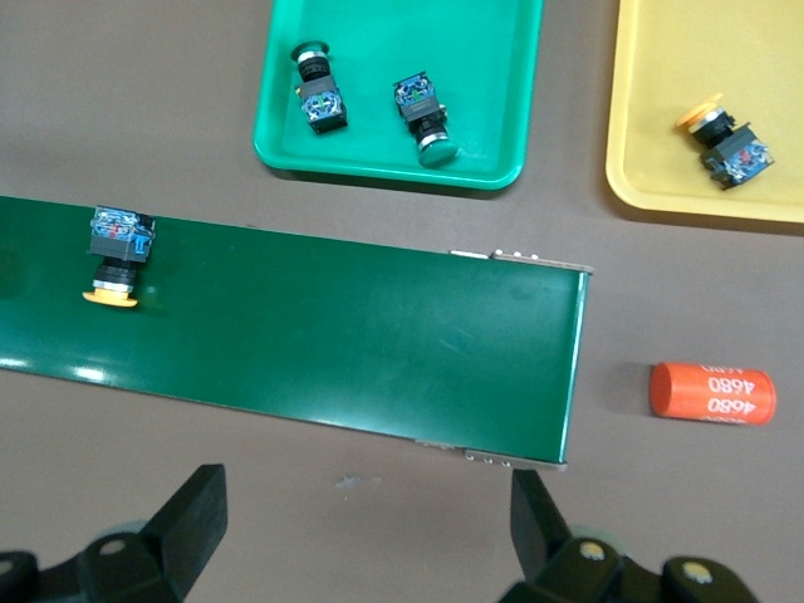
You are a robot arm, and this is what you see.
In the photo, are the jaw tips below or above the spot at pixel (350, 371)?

Below

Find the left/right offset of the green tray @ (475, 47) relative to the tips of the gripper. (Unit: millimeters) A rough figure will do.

Right: 82mm

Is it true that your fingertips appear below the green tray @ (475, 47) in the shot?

Yes

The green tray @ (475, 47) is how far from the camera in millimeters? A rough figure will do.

465mm

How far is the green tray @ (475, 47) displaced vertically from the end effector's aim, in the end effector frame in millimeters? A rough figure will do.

Up: 270mm

